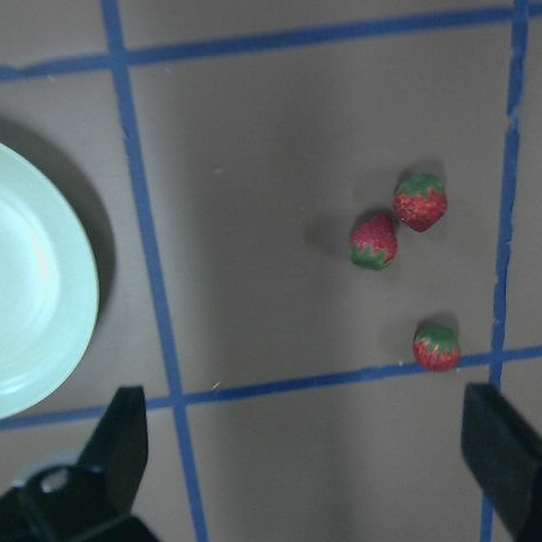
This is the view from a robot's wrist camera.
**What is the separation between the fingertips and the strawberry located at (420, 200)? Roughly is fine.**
~20 cm

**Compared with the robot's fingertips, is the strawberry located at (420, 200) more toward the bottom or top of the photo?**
top

